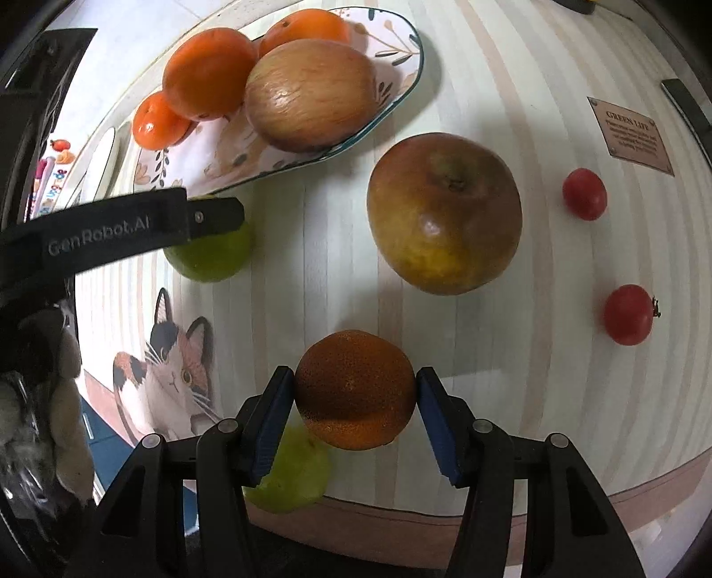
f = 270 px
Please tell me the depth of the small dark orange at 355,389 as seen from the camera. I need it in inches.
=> 3.7 in.
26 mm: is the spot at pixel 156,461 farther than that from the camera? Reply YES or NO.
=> YES.
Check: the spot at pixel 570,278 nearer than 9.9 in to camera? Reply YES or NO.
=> YES.
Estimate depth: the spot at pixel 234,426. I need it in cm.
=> 7.1 cm.
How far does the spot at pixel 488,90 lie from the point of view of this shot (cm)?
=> 11.6 cm.
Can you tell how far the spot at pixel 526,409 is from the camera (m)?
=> 0.119 m.
